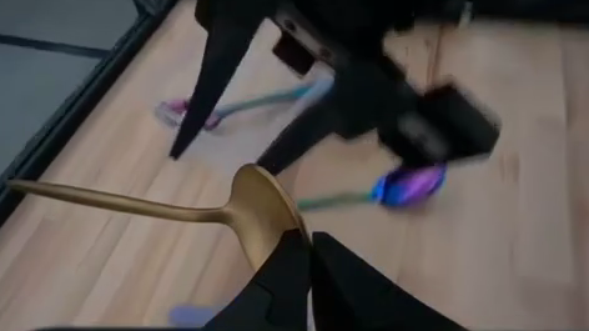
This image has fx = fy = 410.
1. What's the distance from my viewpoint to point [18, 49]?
Around 2024 mm.
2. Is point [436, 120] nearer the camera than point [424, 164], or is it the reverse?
Point [436, 120].
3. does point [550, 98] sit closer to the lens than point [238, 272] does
No.
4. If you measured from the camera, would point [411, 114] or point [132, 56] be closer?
Point [411, 114].
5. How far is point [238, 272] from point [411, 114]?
Around 223 mm.
